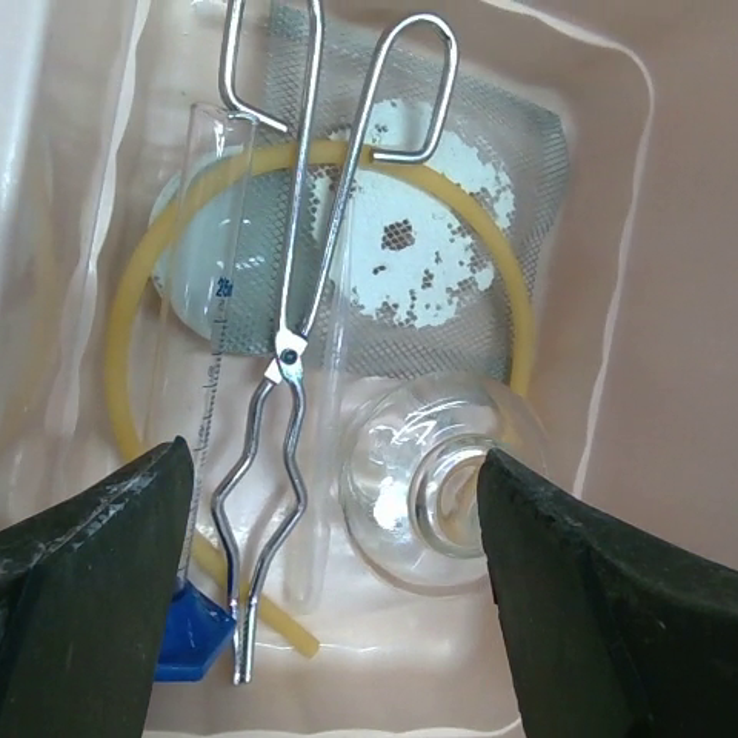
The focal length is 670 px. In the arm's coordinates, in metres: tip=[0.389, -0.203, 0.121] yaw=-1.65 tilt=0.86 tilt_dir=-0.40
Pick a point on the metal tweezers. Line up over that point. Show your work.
Metal tweezers: at (285, 372)
Spot straight below the gripper: (249, 411)
Offset right in the image: about 0.013 m
Offset up in the image: about 0.013 m
Image right, in the arm's axes = (cos(yaw), sin(yaw)) = (cos(-1.65), sin(-1.65)) = (-0.079, -0.997)
Image up, in the arm's axes = (-sin(yaw), cos(yaw)) = (0.997, -0.079)
Move = offset right * image right + offset up * image up = 0.013 * (-0.079, -0.997) + 0.013 * (0.997, -0.079) = (0.012, -0.014) m
Goal = tip + move = (0.389, -0.203) + (0.012, -0.014) = (0.401, -0.217) m
Distance to move = sqrt(0.012^2 + (-0.014)^2) = 0.018 m
Lined up before moving (within 0.02 m)? 0.018 < 0.02, so yes
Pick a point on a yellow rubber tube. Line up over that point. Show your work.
Yellow rubber tube: at (275, 157)
Spot straight below the gripper: (249, 411)
Offset right in the image: about 0.007 m
Offset up in the image: about 0.085 m
Image right, in the arm's axes = (cos(yaw), sin(yaw)) = (cos(-1.65), sin(-1.65)) = (-0.079, -0.997)
Image up, in the arm's axes = (-sin(yaw), cos(yaw)) = (0.997, -0.079)
Move = offset right * image right + offset up * image up = 0.007 * (-0.079, -0.997) + 0.085 * (0.997, -0.079) = (0.084, -0.014) m
Goal = tip + move = (0.389, -0.203) + (0.084, -0.014) = (0.473, -0.217) m
Distance to move = sqrt(0.084^2 + (-0.014)^2) = 0.085 m
Lined up before moving (within 0.02 m)? 0.085 >= 0.02, so no
